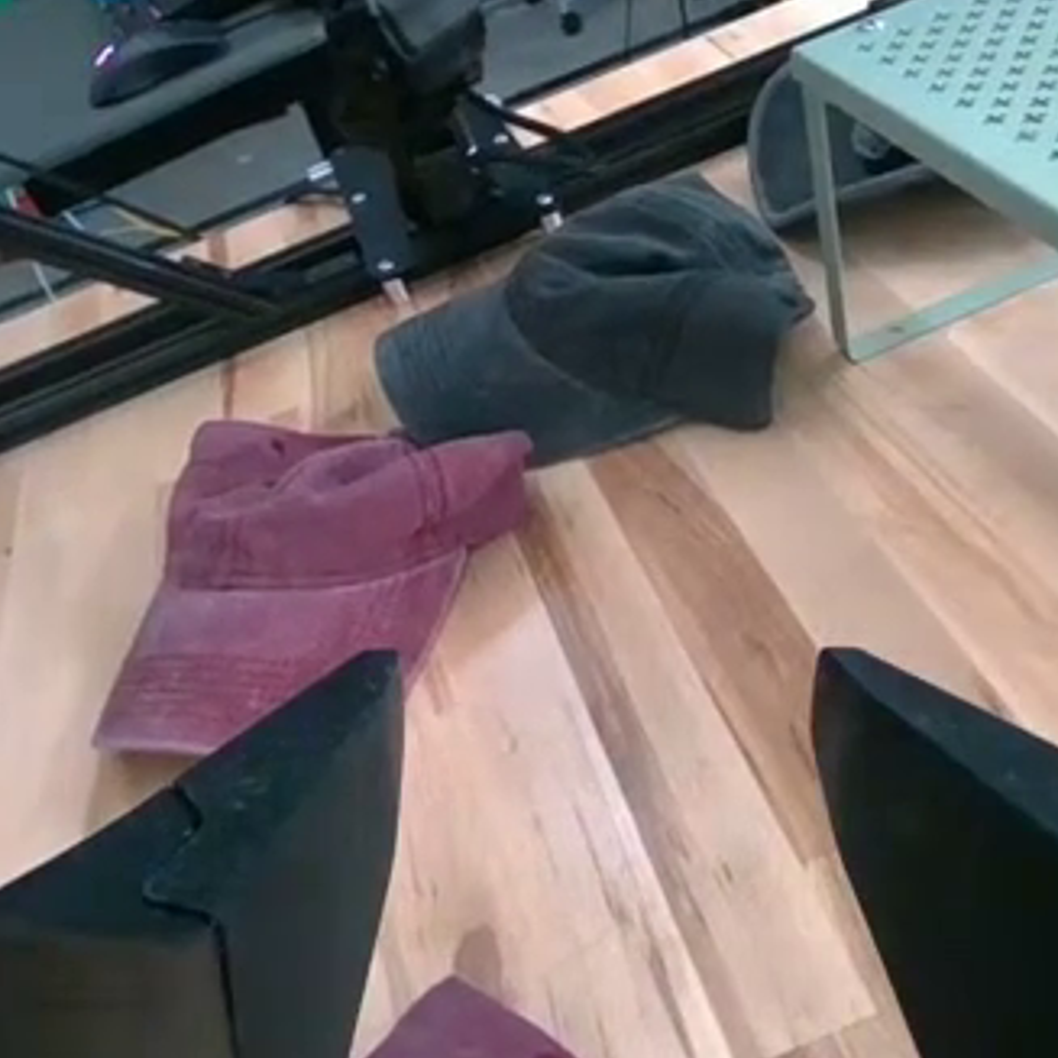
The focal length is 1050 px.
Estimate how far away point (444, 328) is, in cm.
54.0
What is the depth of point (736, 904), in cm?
33.5
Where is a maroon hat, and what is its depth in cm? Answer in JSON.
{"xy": [296, 558], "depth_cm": 43.6}
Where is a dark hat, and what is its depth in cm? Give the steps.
Pixel: (603, 315)
Edge pixels: (373, 360), (803, 288)
Span in pixels = sqrt((803 - 373)**2 + (360 - 288)**2) = 436 px
Real span ~ 21.7 cm
Distance = focal length * real span / span in pixels = 1050 * 21.7 / 436 = 52.3 cm
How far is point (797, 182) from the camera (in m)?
0.57
